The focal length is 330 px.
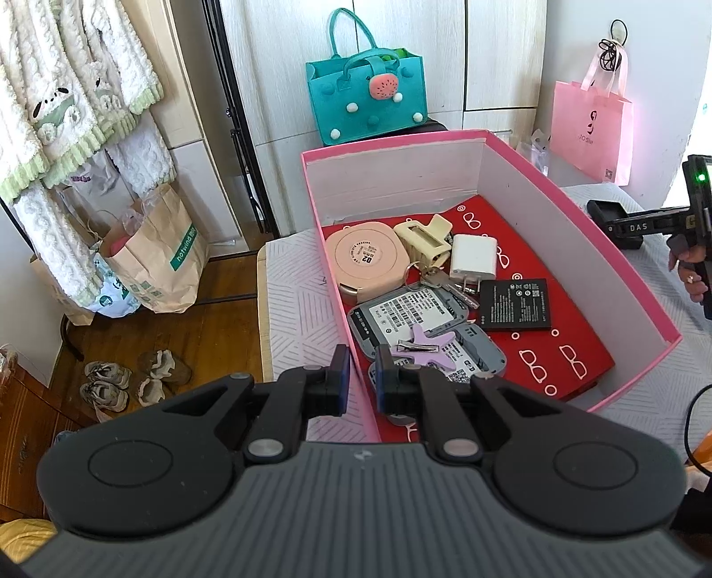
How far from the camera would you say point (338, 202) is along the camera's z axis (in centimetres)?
34.9

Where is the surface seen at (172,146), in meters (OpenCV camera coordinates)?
(-0.642, -0.442, 0.948)

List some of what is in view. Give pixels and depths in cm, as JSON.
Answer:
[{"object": "pink box", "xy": [525, 187], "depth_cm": 28.6}]

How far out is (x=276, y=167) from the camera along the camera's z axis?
39.95 inches

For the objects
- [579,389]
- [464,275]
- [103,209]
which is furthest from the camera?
[103,209]

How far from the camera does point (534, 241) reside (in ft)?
0.967

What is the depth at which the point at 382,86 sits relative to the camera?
713 mm

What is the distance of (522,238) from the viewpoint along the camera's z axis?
313mm

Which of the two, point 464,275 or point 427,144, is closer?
point 464,275

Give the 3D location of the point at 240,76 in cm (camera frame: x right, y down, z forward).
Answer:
(-33.5, -55.8, 77.2)

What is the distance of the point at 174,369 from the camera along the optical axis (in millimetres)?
973

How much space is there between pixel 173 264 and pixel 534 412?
1.038m

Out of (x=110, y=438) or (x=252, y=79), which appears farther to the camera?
(x=252, y=79)

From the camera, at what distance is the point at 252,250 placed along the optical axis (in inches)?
53.49

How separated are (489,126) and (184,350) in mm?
1397

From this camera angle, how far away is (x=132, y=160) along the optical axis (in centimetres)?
82.9

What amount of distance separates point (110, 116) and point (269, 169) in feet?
1.787

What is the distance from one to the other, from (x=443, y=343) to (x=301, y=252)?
0.180 metres
